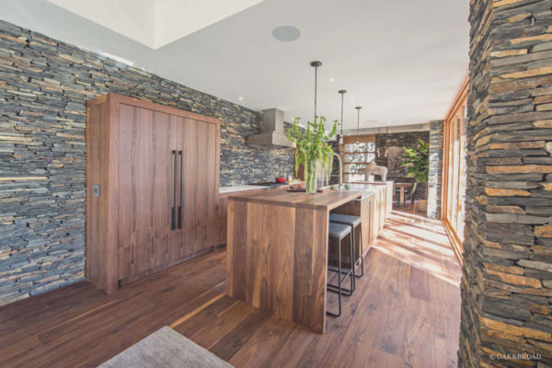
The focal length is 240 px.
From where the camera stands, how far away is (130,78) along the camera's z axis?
3.03m

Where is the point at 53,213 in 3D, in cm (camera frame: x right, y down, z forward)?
(-222, 30, 237)

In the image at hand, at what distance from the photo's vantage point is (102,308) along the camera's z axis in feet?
6.72

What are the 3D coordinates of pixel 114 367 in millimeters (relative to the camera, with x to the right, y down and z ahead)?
(-967, 1099, 1418)

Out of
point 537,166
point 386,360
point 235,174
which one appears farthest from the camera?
point 235,174

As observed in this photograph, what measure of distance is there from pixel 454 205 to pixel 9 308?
20.5ft

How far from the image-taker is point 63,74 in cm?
241

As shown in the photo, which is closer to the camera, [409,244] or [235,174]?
[409,244]

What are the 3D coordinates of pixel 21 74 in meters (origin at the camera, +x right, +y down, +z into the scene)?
(-2.33, -1.00, 2.17)

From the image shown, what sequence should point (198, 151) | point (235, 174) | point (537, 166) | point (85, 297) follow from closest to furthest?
point (537, 166), point (85, 297), point (198, 151), point (235, 174)

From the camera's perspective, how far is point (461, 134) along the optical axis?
3.85 m

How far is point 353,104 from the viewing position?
4734 mm

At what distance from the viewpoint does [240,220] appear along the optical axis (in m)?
2.11

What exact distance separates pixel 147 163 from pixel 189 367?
194 centimetres

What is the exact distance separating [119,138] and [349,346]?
2636mm

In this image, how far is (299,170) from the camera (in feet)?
24.6

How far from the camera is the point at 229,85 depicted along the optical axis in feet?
12.2

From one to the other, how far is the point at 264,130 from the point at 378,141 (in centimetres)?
537

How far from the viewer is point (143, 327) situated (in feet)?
5.93

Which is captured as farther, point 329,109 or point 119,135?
point 329,109

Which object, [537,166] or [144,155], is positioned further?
[144,155]

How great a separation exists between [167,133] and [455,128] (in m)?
5.05

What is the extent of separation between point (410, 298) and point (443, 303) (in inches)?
10.7
